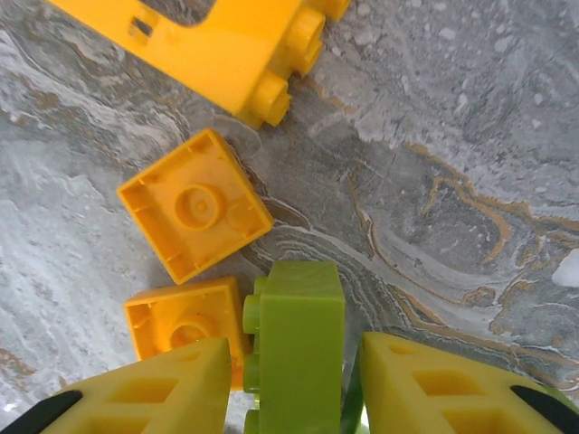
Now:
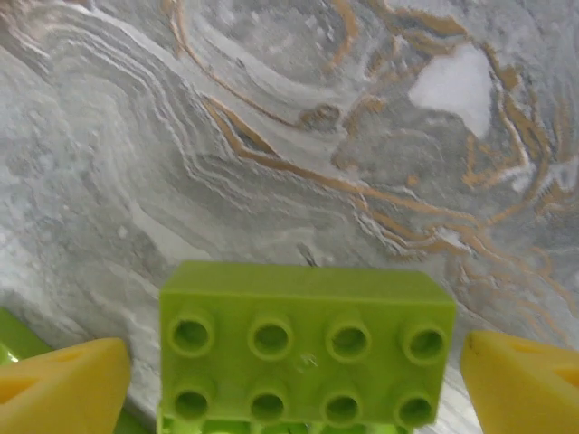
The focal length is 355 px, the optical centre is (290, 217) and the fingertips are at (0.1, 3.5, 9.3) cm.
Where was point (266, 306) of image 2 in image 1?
out of view
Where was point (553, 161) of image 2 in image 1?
out of view
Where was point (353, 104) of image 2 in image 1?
[506, 286]
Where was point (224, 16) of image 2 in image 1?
[407, 229]
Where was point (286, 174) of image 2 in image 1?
[452, 338]
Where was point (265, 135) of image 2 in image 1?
[436, 311]
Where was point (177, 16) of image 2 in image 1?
[372, 231]
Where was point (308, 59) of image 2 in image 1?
[471, 255]
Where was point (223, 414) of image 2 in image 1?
out of view
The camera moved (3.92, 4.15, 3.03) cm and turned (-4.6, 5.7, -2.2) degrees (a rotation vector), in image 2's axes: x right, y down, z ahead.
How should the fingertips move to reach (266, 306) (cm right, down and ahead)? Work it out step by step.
In image 1: out of view, so can't triangulate
Depth by eye ≈ 7.4 cm
Right of the camera = (x - centre x) * depth / focal length = (266 - 290) * 7.4 / 355 = -0.5 cm
Down from the camera = (y - centre y) * depth / focal length = (306 - 217) * 7.4 / 355 = 1.9 cm
Offset = (right, down, depth) - fingertips = (-0.5, 1.9, 7.4) - (0.1, 3.5, 9.3) = (-0.6, -1.6, -1.9) cm
Would the fingertips close on that exact spot? no
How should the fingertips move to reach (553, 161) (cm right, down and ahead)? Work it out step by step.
In image 1: out of view, so can't triangulate
Depth by eye ≈ 8.8 cm
Right of the camera = (x - centre x) * depth / focal length = (553 - 290) * 8.8 / 355 = 6.5 cm
Down from the camera = (y - centre y) * depth / focal length = (161 - 217) * 8.8 / 355 = -1.4 cm
Offset = (right, down, depth) - fingertips = (6.5, -1.4, 8.8) - (0.1, 3.5, 9.3) = (6.4, -4.9, -0.5) cm
Would the fingertips close on that exact spot? no
